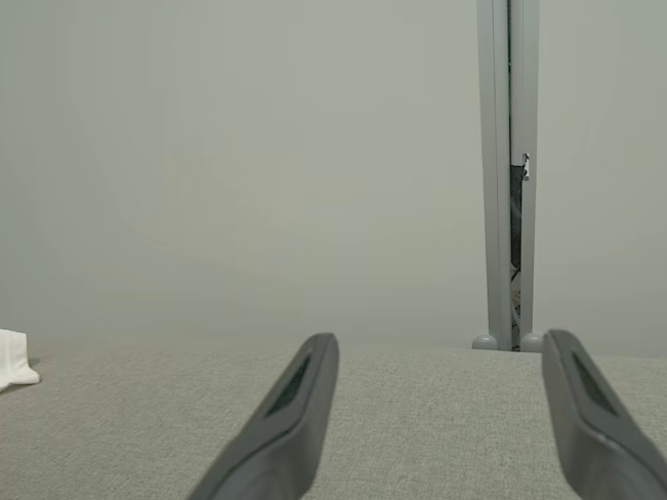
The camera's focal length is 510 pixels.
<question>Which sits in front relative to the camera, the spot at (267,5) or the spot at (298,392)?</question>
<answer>The spot at (298,392)</answer>
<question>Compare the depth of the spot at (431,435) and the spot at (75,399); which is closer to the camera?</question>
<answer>The spot at (431,435)</answer>
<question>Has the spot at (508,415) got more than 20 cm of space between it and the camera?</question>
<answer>Yes</answer>
